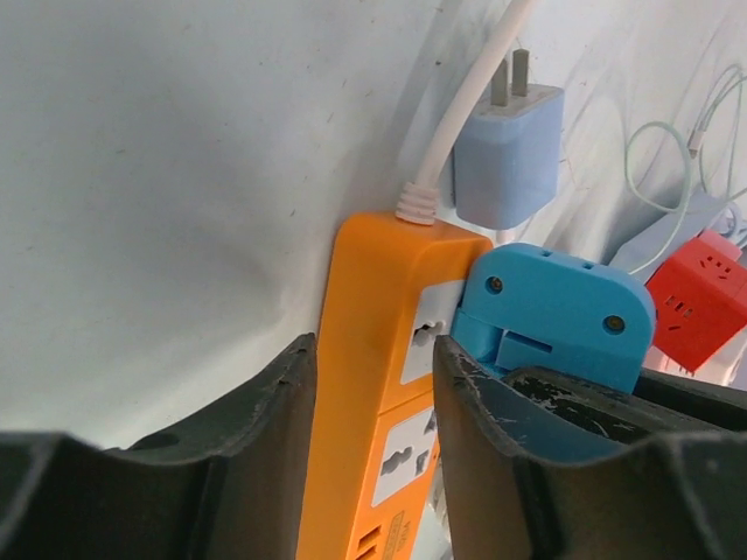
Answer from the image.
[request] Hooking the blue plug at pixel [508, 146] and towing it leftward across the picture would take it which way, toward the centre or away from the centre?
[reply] toward the centre
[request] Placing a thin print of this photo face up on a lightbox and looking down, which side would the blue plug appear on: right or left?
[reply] right
